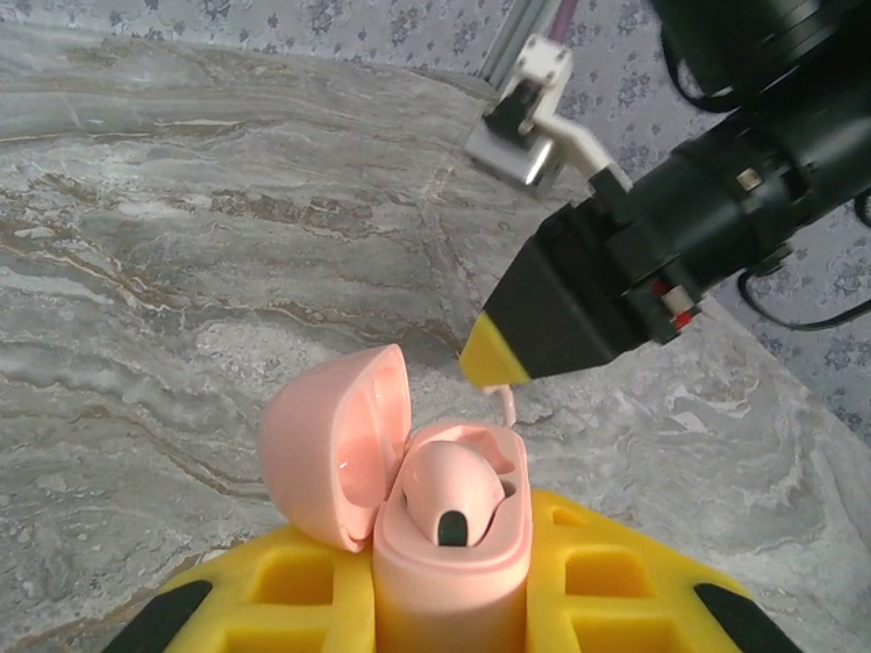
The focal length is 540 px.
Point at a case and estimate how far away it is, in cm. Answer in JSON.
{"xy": [455, 551], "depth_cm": 6.2}
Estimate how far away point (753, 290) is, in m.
0.655
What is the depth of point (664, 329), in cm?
19.8
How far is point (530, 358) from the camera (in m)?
0.219
